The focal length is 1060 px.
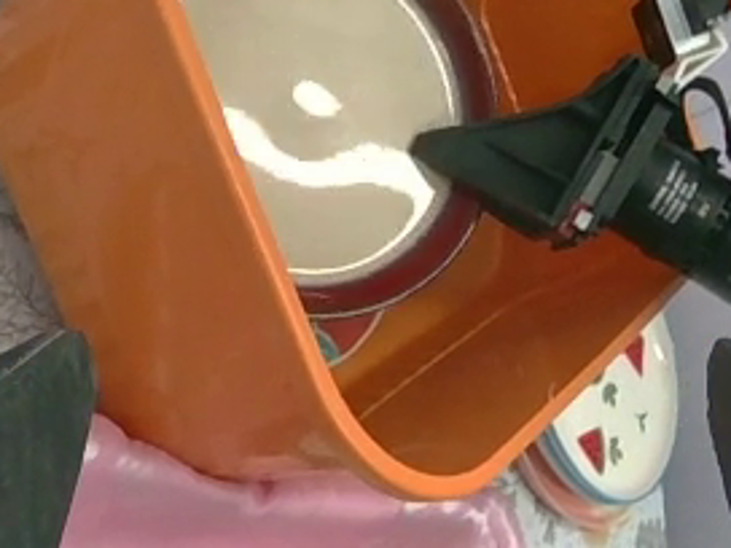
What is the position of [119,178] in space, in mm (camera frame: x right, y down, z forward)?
(-89, -35, 387)

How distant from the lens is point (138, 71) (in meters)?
0.358

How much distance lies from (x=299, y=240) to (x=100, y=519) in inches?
6.16

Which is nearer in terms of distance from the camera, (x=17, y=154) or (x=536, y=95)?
(x=17, y=154)

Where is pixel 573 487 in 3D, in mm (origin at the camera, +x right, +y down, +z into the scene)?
(142, 144, 716)

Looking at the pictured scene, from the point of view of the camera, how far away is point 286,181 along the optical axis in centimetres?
51.0

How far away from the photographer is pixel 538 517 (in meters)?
0.725

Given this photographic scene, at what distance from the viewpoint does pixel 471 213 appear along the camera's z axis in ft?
1.815

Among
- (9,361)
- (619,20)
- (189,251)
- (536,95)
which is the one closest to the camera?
(9,361)

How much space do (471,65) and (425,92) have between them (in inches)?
1.15

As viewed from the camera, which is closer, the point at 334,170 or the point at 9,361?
the point at 9,361

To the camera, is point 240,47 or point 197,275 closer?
point 197,275

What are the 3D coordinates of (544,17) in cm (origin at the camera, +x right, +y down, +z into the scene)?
(11.4, -16.3, 65.9)

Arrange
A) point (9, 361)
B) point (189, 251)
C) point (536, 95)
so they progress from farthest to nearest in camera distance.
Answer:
1. point (536, 95)
2. point (189, 251)
3. point (9, 361)

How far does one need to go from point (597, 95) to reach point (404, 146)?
3.99 inches

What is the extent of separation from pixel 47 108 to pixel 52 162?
0.022 metres

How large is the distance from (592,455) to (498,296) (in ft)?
0.535

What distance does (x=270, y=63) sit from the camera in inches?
20.03

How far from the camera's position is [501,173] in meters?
0.527

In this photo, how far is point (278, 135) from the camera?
20.05 inches

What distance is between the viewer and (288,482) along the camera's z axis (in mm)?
498

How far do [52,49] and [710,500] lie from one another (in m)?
0.678

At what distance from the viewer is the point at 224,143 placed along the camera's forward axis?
1.126 feet
